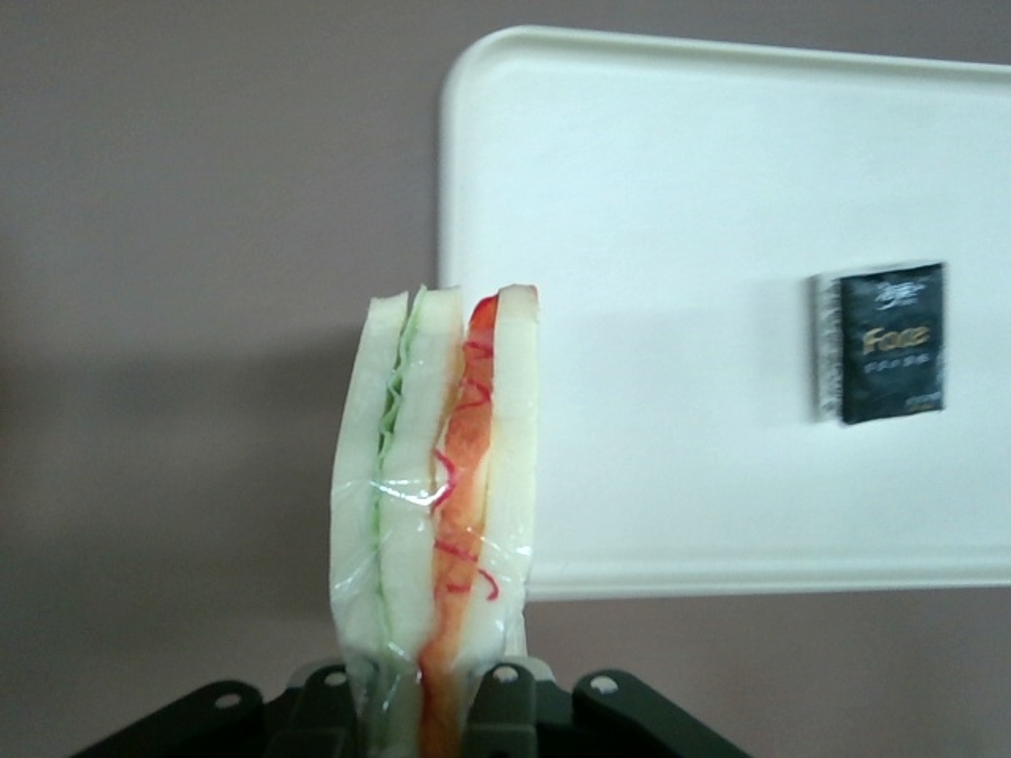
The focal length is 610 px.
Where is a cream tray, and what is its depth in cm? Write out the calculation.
Position in the image: (664, 190)
Edges: (725, 45), (725, 592)
Size in the image = 592 − 45 = 547 px
True size ≈ 27.9 cm
Distance from the camera = focal length × true size ÷ size in the image = 610 × 27.9 ÷ 547 = 31.1 cm
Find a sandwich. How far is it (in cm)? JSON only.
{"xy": [438, 506], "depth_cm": 11.9}
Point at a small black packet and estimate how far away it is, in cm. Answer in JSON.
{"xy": [885, 343], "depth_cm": 30.6}
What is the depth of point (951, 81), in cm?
30.7
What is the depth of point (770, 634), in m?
0.342
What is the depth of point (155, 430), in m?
0.291
